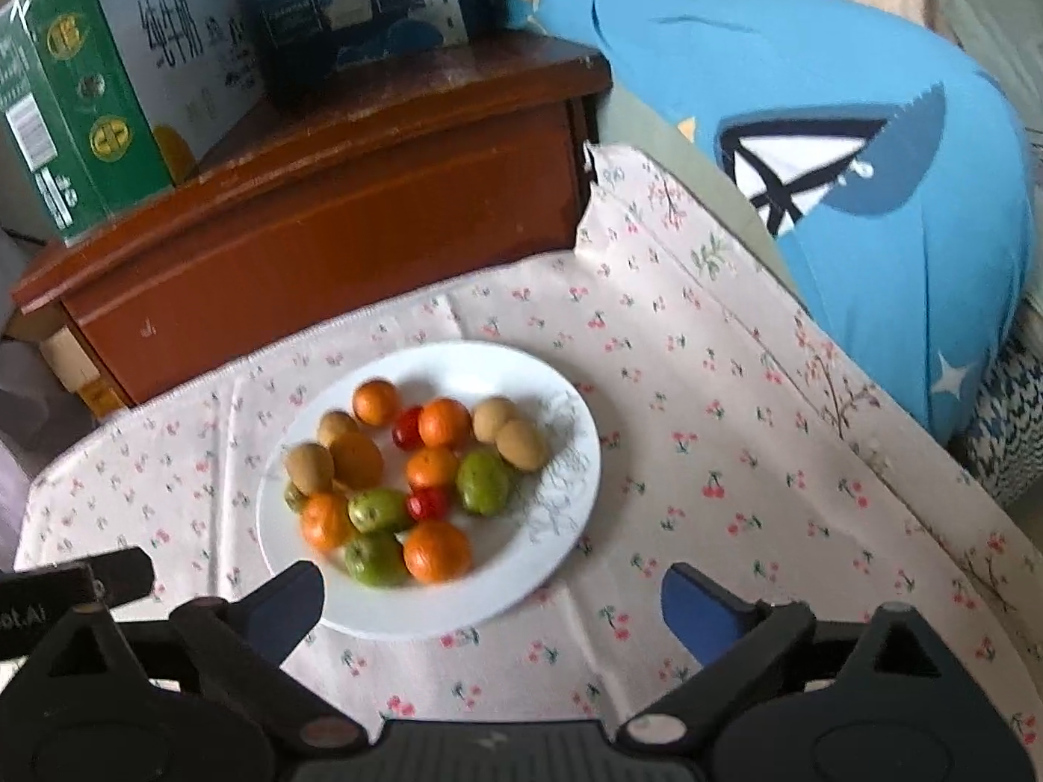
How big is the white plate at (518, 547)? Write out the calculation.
Physical span ≈ 20.1 cm
Edges: (270, 570), (589, 410)
Apparent span = √((589 − 270)² + (570 − 410)²) = 357 px
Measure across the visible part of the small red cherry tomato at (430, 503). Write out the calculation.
Physical span ≈ 2.3 cm
Edges: (405, 504), (451, 503)
Apparent span = √((451 − 405)² + (504 − 503)²) = 46 px
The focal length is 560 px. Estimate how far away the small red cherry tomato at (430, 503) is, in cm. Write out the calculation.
Distance from the camera = focal length × physical span / apparent span = 560 × 2.3 / 46 = 28.0 cm
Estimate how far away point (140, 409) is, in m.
0.423
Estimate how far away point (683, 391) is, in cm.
32.9
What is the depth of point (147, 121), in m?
0.267
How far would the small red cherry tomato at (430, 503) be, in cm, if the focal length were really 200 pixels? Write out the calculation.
Distance from the camera = focal length × physical span / apparent span = 200 × 2.3 / 46 = 10.0 cm
